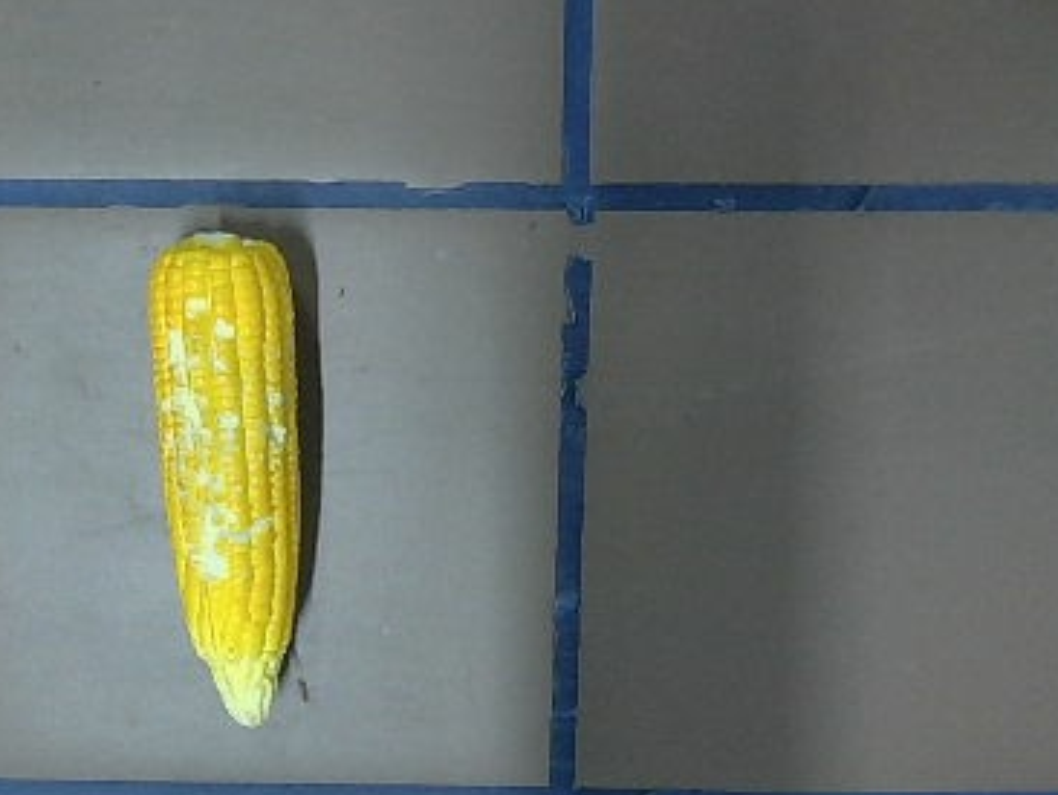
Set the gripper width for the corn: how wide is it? approx. 0.047 m
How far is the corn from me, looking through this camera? approx. 0.458 m
